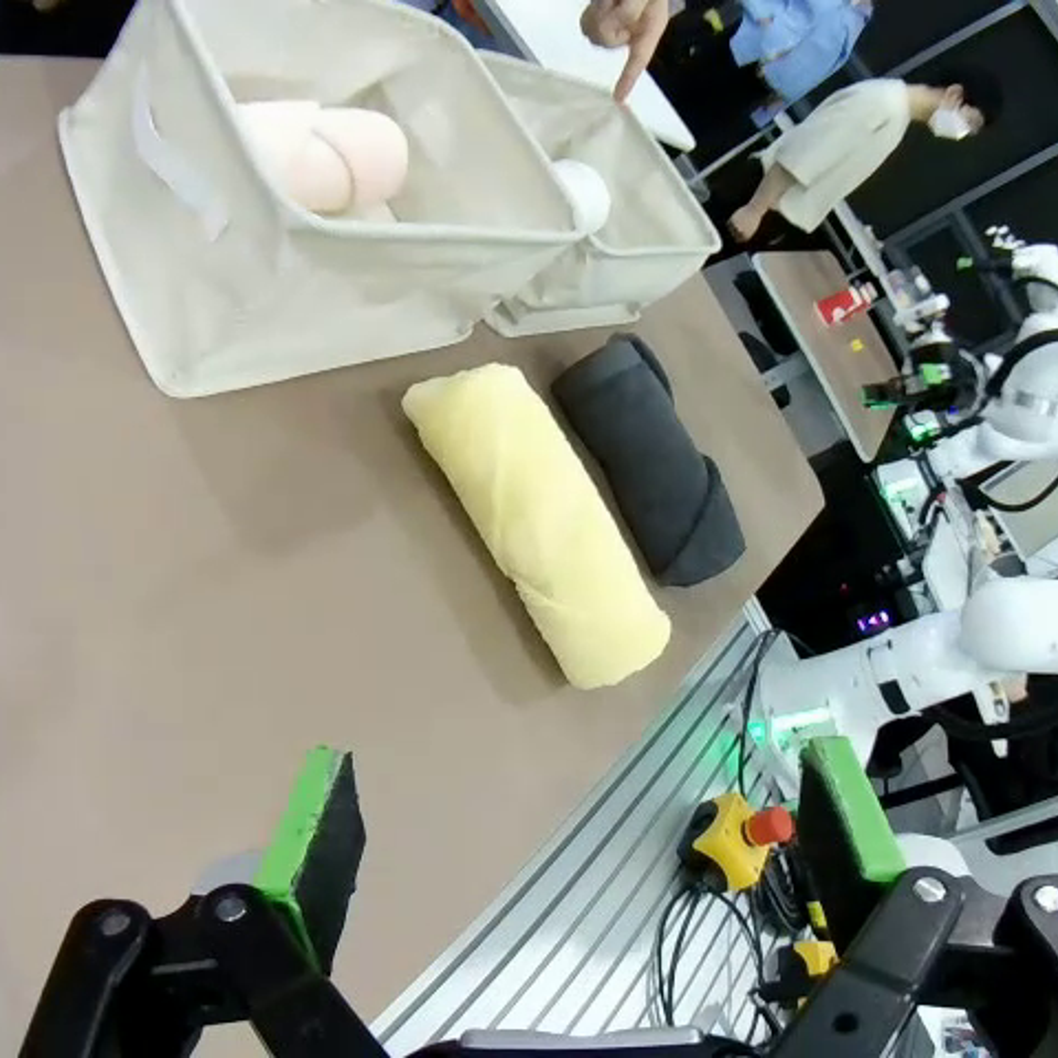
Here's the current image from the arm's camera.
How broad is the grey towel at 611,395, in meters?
0.075m

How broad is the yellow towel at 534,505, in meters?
0.077m

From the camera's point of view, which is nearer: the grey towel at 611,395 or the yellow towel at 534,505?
the yellow towel

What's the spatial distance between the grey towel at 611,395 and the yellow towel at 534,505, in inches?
6.9in

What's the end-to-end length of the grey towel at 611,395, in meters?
0.201m

